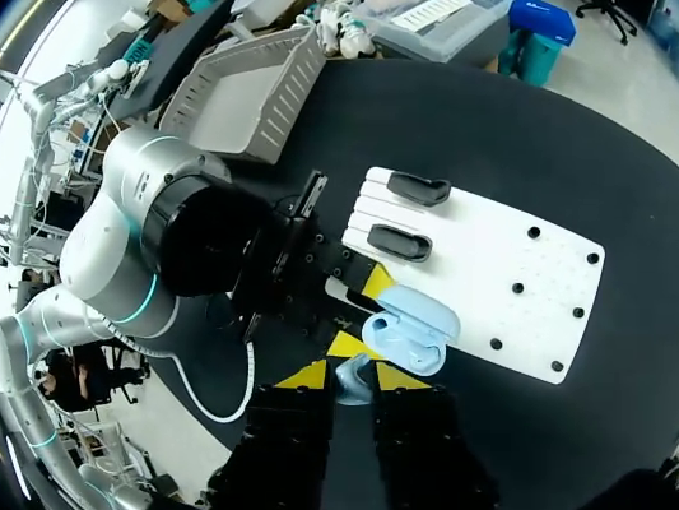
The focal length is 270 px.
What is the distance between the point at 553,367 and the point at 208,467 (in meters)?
2.275

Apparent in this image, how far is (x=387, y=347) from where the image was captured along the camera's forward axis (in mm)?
139

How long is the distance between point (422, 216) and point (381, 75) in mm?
232

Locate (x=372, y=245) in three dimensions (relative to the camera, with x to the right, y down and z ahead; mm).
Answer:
(33, -10, 271)

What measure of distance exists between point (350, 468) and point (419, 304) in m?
0.305

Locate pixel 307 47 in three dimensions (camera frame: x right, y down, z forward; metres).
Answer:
(-0.053, -0.317, 0.320)

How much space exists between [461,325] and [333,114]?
32.5 cm

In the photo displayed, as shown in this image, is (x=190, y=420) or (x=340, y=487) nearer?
(x=340, y=487)

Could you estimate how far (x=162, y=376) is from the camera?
1.499 ft

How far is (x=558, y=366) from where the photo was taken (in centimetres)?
19.0

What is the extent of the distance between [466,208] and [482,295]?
0.303ft

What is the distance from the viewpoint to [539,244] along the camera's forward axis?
22.2cm

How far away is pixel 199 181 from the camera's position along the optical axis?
129 millimetres

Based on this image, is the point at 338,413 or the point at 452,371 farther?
the point at 338,413

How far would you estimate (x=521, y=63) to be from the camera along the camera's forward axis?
77.3 cm

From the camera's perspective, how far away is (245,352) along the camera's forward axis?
36.2 centimetres

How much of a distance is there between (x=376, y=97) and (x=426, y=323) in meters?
0.326

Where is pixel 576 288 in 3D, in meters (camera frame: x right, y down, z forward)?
(0.247, 0.034, 0.198)

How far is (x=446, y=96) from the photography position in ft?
0.945

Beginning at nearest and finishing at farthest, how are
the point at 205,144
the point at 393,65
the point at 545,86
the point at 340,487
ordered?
the point at 340,487 → the point at 393,65 → the point at 205,144 → the point at 545,86

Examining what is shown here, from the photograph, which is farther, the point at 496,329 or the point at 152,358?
the point at 152,358

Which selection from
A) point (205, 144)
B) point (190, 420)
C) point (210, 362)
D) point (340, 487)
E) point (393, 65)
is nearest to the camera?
point (340, 487)

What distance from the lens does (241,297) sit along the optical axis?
0.580ft
